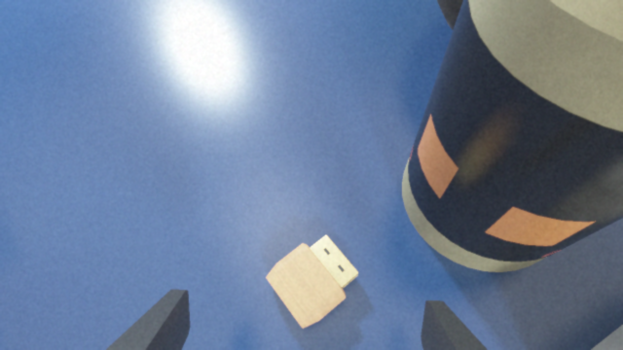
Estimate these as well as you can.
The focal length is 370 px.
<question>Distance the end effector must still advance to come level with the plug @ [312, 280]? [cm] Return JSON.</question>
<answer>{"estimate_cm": 2.5}</answer>
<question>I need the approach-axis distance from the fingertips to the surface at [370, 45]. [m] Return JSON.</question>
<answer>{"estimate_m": 0.115}</answer>
